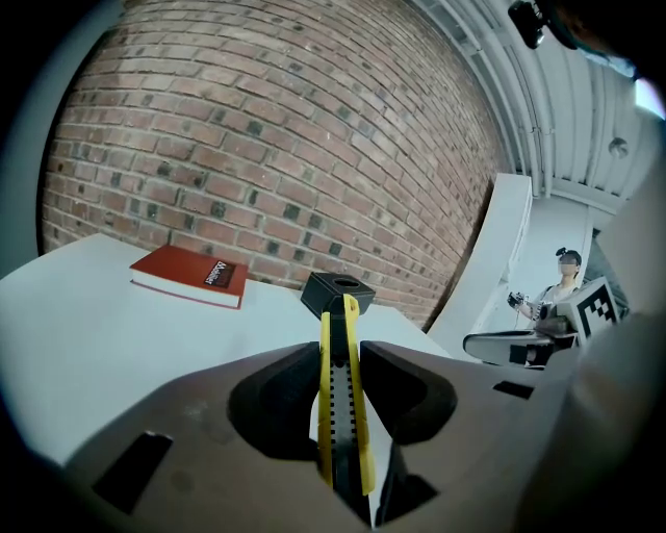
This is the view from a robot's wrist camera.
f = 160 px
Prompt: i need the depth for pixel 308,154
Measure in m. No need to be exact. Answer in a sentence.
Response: The camera is separated from pixel 308,154 by 0.37 meters.

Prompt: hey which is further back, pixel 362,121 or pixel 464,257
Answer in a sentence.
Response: Checking pixel 362,121 against pixel 464,257, the farther from the camera turns out to be pixel 464,257.

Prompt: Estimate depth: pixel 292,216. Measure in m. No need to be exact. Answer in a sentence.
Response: In camera coordinates, pixel 292,216 has a depth of 0.42 meters.

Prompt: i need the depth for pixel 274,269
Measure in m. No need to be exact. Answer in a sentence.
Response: Pixel 274,269 lies at roughly 0.46 meters from the camera.

